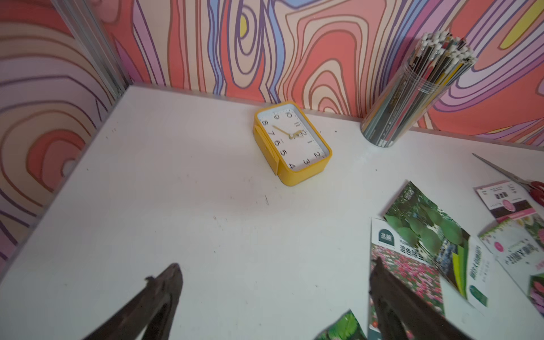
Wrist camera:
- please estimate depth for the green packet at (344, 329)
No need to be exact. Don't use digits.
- Twenty-five centimetres.
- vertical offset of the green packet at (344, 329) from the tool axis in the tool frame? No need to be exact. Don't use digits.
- Twenty centimetres down.
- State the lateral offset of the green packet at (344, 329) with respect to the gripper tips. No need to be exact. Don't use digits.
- Nine centimetres to the right.
